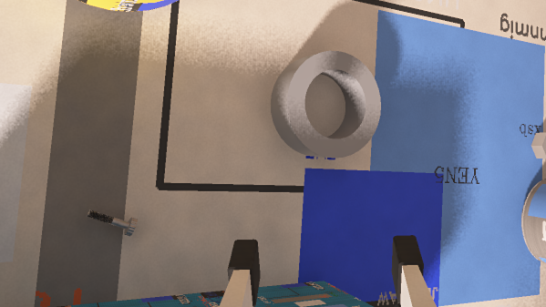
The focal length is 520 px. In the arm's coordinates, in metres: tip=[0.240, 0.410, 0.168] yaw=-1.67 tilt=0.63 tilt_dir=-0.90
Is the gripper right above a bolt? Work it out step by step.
Bolt: at (115, 221)
Where the gripper would land, going straight down: (250, 223)
Gap right in the image ≈ -0.057 m
Gap up in the image ≈ 0.007 m
Image right, in the arm's axes = (cos(yaw), sin(yaw)) = (cos(-1.67), sin(-1.67)) = (-0.099, -0.995)
Image up, in the arm's axes = (-sin(yaw), cos(yaw)) = (0.995, -0.099)
Move = gap right * image right + gap up * image up = -0.057 * (-0.099, -0.995) + 0.007 * (0.995, -0.099) = (0.013, 0.056) m
Target = tip + move = (0.240, 0.410) + (0.013, 0.056) = (0.253, 0.466) m
Length of the move = sqrt(0.013^2 + 0.056^2) = 0.057 m
Lined up (within 0.02 m)? 0.057 >= 0.02, so no
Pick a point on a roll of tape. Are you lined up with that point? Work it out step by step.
Roll of tape: at (355, 100)
Where the gripper would land, going straight down: (250, 223)
Gap right in the image ≈ 0.052 m
Gap up in the image ≈ 0.056 m
Image right, in the arm's axes = (cos(yaw), sin(yaw)) = (cos(-1.67), sin(-1.67)) = (-0.099, -0.995)
Image up, in the arm's axes = (-sin(yaw), cos(yaw)) = (0.995, -0.099)
Move = gap right * image right + gap up * image up = 0.052 * (-0.099, -0.995) + 0.056 * (0.995, -0.099) = (0.051, -0.057) m
Target = tip + move = (0.240, 0.410) + (0.051, -0.057) = (0.291, 0.353) m
Length of the move = sqrt(0.051^2 + (-0.057)^2) = 0.076 m
Lined up (within 0.02 m)? 0.076 >= 0.02, so no
